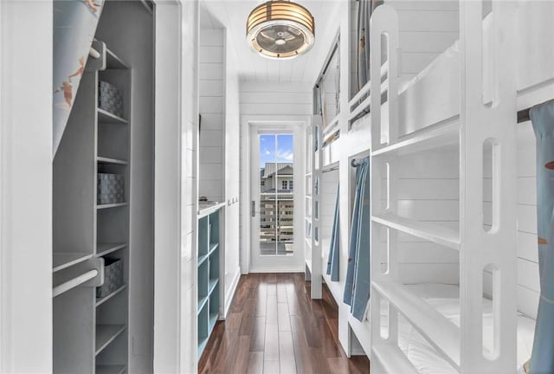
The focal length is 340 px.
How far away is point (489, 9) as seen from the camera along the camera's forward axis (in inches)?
81.8

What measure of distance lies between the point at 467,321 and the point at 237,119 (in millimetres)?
3802

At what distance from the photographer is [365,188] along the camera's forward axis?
6.17ft

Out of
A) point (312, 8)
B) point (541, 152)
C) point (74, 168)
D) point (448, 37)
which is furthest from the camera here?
point (312, 8)

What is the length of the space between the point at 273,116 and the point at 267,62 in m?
0.81

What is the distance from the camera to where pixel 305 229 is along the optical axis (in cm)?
460

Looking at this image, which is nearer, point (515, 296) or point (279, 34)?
point (515, 296)

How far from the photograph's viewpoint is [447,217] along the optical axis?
6.84 feet

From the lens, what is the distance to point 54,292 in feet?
3.38

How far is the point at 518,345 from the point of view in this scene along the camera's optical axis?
1.33m

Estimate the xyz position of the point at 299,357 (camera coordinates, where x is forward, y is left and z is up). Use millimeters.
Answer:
(2297, -155, -1155)

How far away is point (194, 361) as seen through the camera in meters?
1.91

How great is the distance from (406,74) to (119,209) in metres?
1.81

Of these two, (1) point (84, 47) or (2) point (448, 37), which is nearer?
(1) point (84, 47)

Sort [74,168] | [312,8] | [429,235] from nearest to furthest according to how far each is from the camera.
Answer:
1. [429,235]
2. [74,168]
3. [312,8]

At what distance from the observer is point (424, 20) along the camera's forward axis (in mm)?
2072

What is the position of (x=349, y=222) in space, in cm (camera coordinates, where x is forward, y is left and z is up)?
(234, -50, -24)

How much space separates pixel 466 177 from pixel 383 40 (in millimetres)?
1710

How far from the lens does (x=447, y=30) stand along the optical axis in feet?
6.79

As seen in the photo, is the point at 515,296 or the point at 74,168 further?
the point at 74,168

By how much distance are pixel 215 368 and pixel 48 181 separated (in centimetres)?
185

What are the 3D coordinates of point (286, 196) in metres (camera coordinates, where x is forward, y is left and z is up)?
(4.73, -0.14, -0.14)

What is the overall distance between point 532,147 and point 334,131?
144cm
